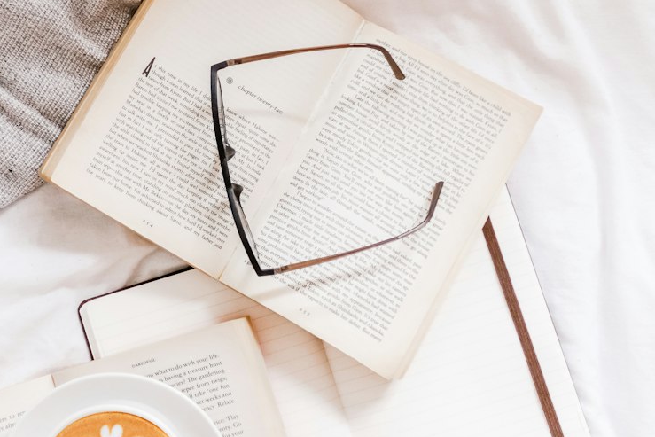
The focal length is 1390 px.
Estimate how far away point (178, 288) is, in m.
0.860
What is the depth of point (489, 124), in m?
0.864
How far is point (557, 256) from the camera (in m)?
0.867
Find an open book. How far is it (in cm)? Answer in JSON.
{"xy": [414, 421], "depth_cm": 85.8}
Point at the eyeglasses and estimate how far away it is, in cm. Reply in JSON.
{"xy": [238, 189], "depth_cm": 85.3}
